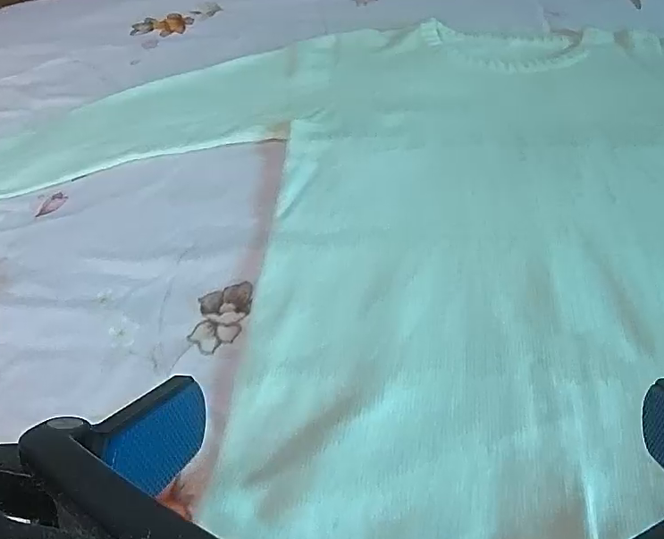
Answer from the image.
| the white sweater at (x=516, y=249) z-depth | 40.6 cm |
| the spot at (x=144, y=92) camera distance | 60.2 cm |
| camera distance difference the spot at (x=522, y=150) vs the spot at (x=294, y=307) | 8.0 cm |
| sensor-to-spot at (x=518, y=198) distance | 43.8 cm |
